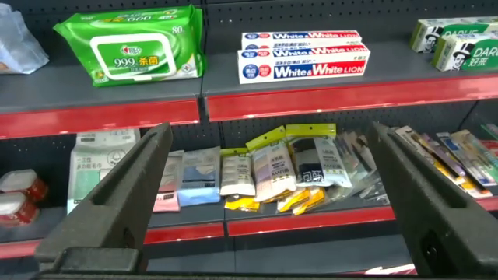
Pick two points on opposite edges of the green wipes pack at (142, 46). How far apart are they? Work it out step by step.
Physical size ≈ 19.1 cm
Opposite edges: (73, 51), (200, 42)
Size in pixels = √((200 - 73)² + (51 - 42)²) = 127 px
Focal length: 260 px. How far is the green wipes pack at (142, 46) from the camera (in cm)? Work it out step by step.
Distance from the camera = focal length × physical size / size in pixels = 260 × 19.1 / 127 = 39.1 cm
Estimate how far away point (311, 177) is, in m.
0.675
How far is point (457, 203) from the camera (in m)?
0.080
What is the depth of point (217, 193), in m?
0.733
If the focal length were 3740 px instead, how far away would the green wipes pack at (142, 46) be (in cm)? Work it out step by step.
Distance from the camera = focal length × physical size / size in pixels = 3740 × 19.1 / 127 = 562.5 cm
